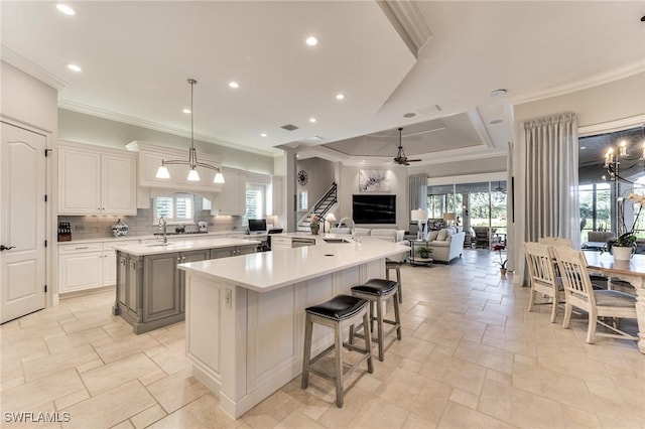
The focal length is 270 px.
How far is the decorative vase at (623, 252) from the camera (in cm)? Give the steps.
Opposite edges: (611, 250), (633, 250)
Physical span ≈ 25.0 cm
Span in the image = 633 - 611 = 22 px
Depth = focal length * physical span / span in the image = 270 * 25.0 / 22 = 306.8 cm
